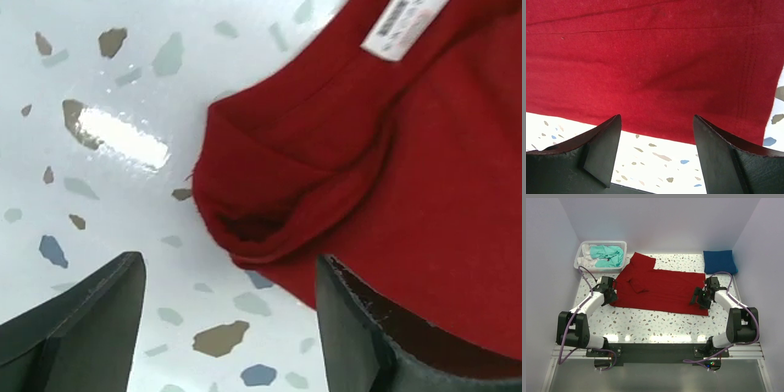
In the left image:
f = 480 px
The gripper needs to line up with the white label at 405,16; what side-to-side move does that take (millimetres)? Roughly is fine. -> right by 61
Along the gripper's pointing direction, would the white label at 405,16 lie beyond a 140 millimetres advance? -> No.
